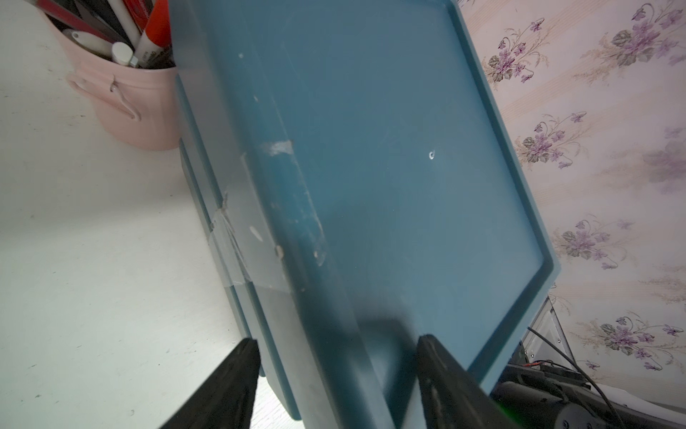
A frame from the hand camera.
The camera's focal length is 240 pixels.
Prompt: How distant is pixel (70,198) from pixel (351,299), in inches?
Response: Roughly 10.9 inches in a straight line.

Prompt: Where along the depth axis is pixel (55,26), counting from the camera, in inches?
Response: 5.7 inches from the camera.

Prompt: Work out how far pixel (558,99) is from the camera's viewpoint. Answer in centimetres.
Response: 54.7 centimetres, roughly.

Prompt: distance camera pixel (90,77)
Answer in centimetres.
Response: The camera is 16.0 centimetres from pixel (90,77).

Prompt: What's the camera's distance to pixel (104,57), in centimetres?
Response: 16.5 centimetres, roughly.

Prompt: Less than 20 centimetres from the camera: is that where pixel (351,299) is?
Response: Yes

